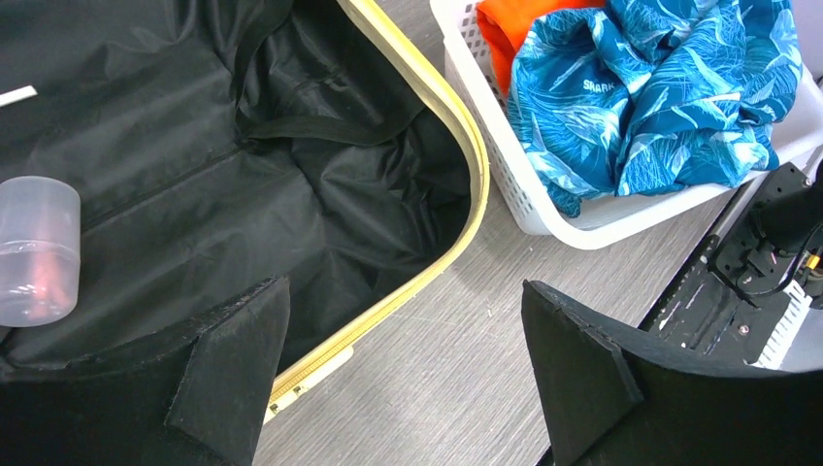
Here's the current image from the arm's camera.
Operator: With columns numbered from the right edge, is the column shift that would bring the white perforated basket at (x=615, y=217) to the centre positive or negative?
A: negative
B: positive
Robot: B: positive
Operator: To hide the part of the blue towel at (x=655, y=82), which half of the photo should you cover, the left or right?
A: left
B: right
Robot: B: right
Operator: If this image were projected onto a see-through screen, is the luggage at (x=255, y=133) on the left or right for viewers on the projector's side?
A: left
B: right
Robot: A: left
